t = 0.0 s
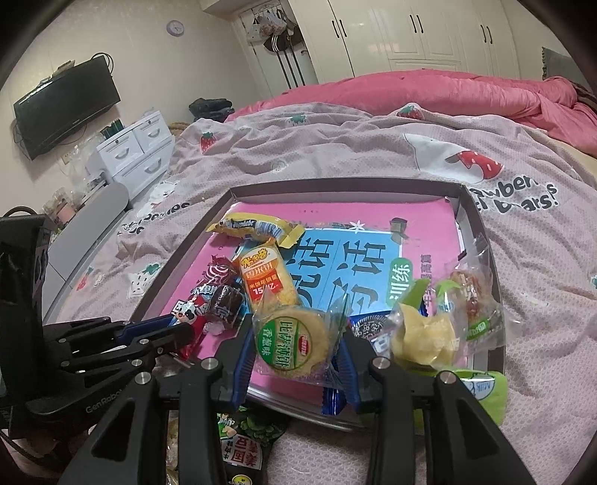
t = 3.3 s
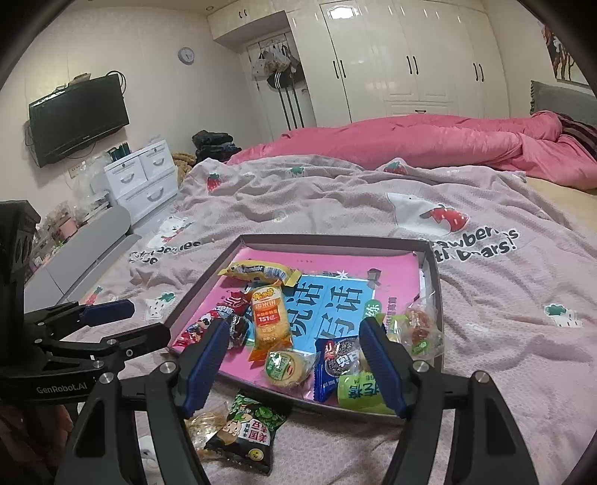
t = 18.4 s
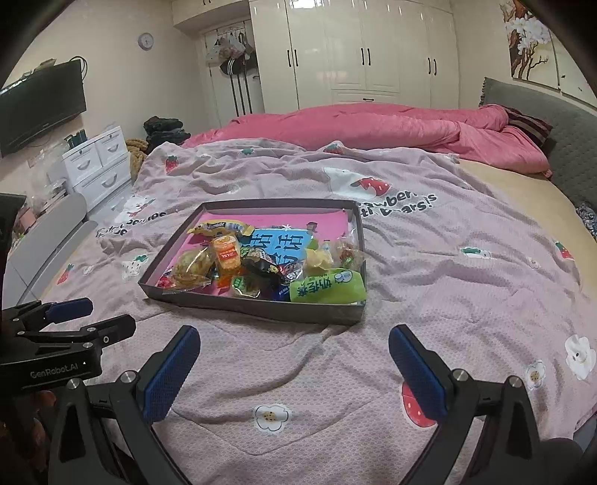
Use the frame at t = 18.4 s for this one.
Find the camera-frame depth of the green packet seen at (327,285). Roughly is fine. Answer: Close to 23 cm.
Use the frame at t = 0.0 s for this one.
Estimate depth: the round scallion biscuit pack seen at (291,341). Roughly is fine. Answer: Depth: 10 cm.
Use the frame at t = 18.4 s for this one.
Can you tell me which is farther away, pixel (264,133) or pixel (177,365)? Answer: It's pixel (264,133).
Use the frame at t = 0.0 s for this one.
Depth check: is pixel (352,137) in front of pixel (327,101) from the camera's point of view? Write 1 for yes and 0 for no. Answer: 1
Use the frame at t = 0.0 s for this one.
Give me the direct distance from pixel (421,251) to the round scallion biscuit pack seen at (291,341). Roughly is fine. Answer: That's roughly 15 cm.
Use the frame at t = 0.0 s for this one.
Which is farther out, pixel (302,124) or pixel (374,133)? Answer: Farther: pixel (302,124)
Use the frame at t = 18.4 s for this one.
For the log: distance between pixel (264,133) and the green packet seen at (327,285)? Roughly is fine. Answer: 70 cm
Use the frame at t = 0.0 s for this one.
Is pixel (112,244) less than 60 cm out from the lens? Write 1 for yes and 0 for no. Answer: 1
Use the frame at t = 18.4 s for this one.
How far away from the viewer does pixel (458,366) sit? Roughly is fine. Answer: About 18 cm.
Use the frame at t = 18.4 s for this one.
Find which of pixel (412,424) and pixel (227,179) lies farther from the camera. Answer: Pixel (227,179), I'd say.
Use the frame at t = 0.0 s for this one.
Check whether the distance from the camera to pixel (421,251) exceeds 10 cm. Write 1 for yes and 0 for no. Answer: 1
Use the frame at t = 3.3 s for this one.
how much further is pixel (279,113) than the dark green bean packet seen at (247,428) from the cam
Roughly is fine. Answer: Roughly 271 cm.
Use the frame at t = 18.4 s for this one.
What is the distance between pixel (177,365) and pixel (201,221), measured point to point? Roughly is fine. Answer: I'd say 39 cm.
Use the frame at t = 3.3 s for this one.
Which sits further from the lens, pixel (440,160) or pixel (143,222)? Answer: Pixel (143,222), it's more distant.
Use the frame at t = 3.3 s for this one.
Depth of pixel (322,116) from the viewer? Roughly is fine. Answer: It's about 222 cm away.
